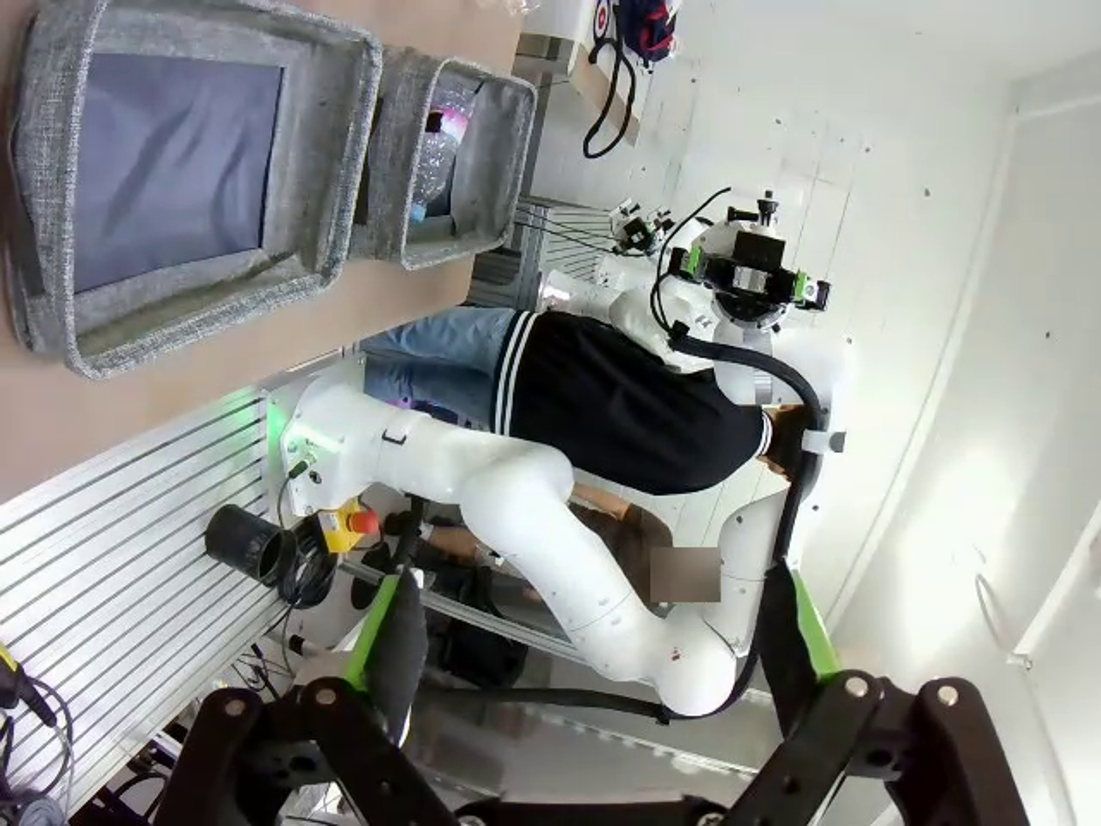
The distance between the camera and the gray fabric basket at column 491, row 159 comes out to 0.796 meters.
